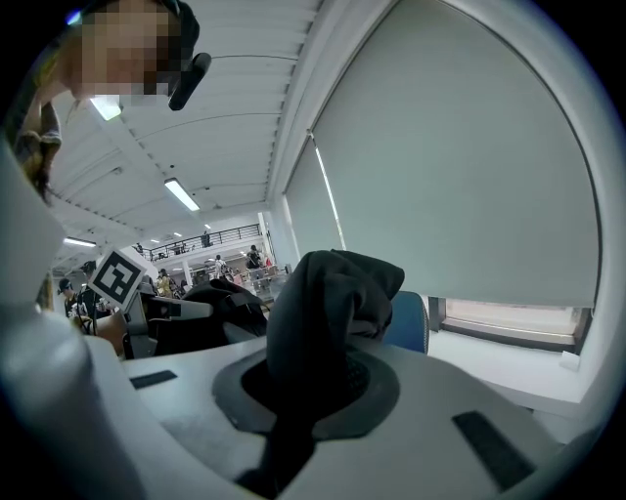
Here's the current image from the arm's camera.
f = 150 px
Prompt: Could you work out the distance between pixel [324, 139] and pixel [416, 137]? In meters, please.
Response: 1.067 meters

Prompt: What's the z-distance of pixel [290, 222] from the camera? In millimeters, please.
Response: 3095 millimeters

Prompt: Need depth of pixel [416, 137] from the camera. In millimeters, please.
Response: 600 millimeters

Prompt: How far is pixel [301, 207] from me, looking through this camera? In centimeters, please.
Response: 236.6 centimeters

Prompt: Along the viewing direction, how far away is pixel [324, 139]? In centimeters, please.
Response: 136.4 centimeters

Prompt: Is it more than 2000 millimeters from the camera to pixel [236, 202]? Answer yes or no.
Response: Yes

